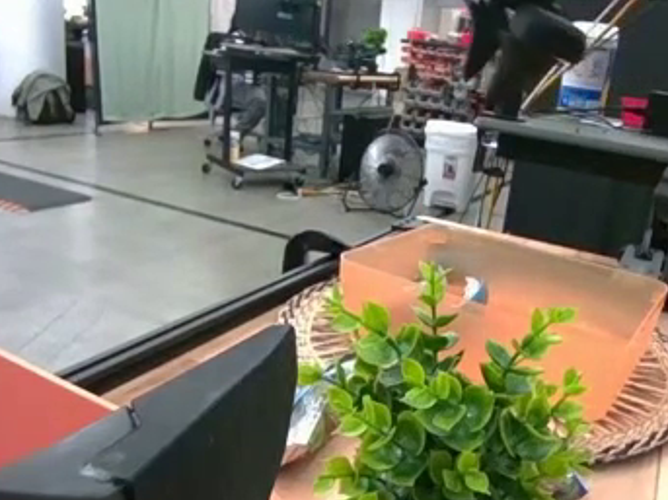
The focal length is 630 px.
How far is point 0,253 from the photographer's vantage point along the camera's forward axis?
283.0 cm

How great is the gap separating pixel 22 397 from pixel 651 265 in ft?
2.475

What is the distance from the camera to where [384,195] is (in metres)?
3.828

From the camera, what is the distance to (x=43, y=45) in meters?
4.834

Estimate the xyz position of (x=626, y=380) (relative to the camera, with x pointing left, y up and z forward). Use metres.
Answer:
(-0.228, -0.103, 0.466)

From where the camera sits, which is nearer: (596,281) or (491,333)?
(491,333)

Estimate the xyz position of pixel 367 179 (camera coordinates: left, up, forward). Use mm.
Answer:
(-215, 431, 3893)

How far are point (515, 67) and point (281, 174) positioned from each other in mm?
3632

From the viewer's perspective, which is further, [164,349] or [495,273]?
[495,273]

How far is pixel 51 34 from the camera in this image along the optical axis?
4822mm

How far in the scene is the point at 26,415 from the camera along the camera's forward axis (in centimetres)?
25.2

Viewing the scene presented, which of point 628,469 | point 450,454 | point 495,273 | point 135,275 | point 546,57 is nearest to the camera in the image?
point 450,454

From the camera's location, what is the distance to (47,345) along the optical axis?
215.3cm

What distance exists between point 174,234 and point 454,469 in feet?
9.857

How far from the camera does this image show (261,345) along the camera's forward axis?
9.8 centimetres

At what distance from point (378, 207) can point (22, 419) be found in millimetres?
3485

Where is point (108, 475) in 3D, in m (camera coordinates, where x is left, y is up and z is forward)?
(0.020, -0.021, 0.062)

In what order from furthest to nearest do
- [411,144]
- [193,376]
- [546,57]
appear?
[411,144] > [546,57] > [193,376]

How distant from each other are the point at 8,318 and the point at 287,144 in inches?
95.76

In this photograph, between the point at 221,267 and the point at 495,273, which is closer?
the point at 495,273

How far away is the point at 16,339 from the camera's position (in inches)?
86.20

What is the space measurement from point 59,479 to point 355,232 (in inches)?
123.68

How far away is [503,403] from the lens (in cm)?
22.9
